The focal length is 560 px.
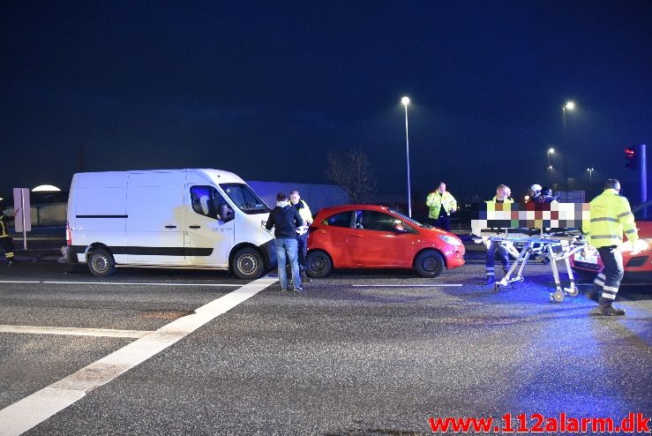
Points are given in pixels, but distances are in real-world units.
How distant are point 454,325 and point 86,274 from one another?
9.14m

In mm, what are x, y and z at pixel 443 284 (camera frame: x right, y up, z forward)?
(2151, -1221, 10336)

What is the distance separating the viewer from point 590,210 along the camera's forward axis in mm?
7762

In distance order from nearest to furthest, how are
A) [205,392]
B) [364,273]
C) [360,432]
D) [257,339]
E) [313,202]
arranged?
[360,432]
[205,392]
[257,339]
[364,273]
[313,202]

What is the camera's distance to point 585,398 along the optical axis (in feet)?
15.0

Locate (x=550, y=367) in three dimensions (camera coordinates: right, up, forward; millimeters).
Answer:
(2150, -1429, 5387)

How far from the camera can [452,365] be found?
18.0ft

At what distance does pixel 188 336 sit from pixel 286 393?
93.4 inches

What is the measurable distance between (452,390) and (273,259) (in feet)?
22.1

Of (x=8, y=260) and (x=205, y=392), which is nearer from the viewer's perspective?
(x=205, y=392)

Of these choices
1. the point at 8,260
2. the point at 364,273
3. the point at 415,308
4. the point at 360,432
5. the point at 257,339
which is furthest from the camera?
the point at 8,260

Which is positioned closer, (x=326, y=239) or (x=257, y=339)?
(x=257, y=339)

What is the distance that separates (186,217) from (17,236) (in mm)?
24750

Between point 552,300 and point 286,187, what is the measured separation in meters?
29.5

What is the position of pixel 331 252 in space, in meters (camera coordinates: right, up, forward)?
(0.11, -0.70, 11.32)

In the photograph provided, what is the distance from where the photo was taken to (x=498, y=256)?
1477 centimetres

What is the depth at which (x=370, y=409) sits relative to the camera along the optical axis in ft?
14.6

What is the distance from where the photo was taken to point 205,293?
32.3 ft

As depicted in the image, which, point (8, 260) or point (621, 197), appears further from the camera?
point (8, 260)

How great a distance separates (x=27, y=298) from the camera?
31.7 ft

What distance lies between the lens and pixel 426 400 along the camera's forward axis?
461 cm

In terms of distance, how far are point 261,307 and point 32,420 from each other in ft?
14.3

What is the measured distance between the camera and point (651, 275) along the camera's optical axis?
28.6 feet
